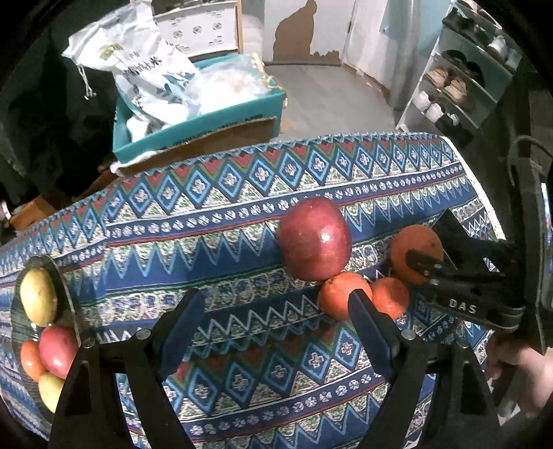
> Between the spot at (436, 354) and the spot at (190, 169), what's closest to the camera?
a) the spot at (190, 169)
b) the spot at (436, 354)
b
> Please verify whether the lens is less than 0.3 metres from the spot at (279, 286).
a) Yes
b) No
a
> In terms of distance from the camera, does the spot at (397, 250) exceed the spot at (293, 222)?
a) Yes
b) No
a
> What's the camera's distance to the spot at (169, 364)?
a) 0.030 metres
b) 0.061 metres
b
